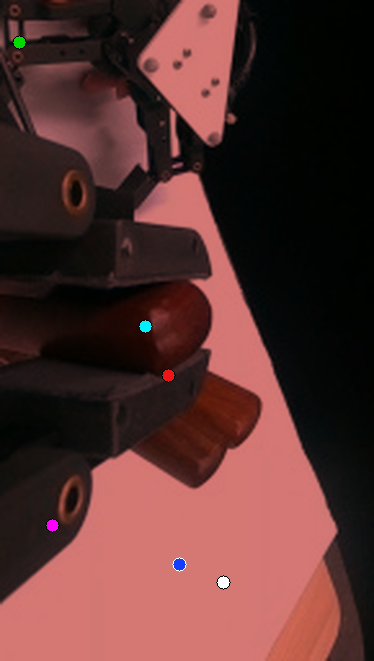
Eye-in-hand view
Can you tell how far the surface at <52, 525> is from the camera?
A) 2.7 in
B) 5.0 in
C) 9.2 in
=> A)
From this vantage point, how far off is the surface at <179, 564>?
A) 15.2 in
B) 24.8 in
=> A)
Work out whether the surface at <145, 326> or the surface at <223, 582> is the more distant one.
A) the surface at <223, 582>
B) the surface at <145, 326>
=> A)
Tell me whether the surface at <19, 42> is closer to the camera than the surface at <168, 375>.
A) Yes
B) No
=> B)
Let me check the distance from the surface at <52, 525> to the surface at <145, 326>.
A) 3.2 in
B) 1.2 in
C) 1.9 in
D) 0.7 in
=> B)
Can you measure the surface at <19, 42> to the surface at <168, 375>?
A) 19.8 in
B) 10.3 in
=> B)
